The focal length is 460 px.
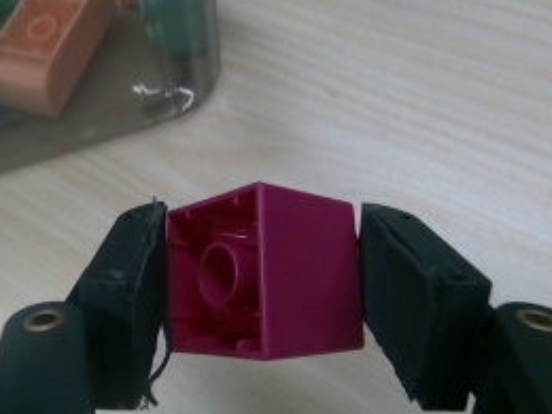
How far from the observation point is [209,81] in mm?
199

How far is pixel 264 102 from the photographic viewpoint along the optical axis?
0.199m

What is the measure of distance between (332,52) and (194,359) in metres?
0.142

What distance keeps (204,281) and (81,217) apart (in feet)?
0.362

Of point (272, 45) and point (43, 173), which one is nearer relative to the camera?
point (43, 173)

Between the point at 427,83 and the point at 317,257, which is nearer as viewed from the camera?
the point at 317,257

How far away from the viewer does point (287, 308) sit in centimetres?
8.3

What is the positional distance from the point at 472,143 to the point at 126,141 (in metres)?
0.140

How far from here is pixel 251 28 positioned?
0.215 meters

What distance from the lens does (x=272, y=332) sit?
0.079 meters

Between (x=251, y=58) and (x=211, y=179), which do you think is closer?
(x=211, y=179)

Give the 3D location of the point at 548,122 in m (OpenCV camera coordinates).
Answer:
(0.105, -0.033, 0.191)

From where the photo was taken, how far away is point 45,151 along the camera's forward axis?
191 mm

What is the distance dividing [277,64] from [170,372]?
0.136 metres

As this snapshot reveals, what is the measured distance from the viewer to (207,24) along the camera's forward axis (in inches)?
6.88

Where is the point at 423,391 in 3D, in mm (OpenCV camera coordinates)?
(23, 29, 76)

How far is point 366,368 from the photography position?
0.513 feet

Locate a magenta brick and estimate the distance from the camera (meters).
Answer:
[264,270], 0.081 meters
